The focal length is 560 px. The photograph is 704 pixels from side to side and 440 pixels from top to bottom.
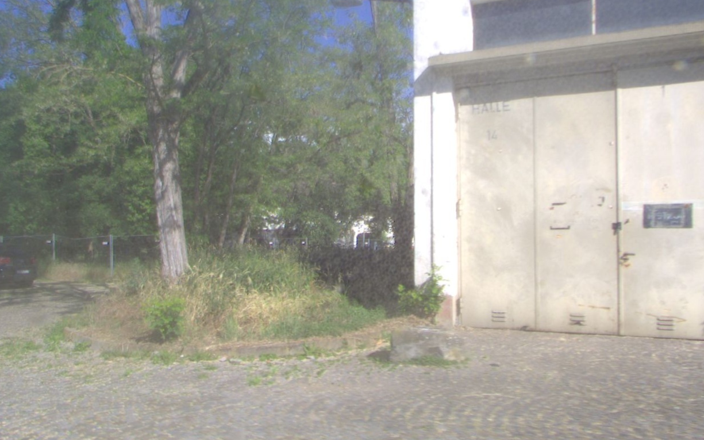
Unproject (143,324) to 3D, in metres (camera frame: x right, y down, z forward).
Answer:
(-3.26, 1.58, 8.62)

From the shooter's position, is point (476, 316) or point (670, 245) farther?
point (476, 316)

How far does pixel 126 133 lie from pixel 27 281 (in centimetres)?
679

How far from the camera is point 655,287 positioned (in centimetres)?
776

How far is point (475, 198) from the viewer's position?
865cm

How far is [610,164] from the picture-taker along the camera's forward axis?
316 inches

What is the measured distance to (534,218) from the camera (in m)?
8.32

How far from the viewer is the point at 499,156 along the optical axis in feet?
28.1

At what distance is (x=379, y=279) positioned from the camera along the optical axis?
40.6 ft

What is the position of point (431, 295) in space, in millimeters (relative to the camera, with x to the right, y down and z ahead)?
(1187, 1098, 8590)

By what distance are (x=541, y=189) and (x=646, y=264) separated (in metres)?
1.66

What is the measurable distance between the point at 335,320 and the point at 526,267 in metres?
2.90

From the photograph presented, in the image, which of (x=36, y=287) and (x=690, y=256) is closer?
(x=690, y=256)

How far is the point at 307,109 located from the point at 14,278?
1477 centimetres

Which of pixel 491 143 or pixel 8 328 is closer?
pixel 491 143

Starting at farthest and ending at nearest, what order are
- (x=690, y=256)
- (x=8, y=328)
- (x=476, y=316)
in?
(x=8, y=328)
(x=476, y=316)
(x=690, y=256)

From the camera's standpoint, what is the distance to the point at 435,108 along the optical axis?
874 cm

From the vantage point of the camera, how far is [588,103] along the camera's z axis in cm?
815

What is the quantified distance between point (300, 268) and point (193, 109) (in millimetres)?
3538

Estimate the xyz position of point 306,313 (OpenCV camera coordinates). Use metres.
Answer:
(-0.78, 1.48, 9.29)

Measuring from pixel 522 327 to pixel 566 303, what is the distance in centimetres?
69

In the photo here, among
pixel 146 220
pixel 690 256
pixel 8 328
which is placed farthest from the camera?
pixel 146 220

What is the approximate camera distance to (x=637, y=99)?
312 inches
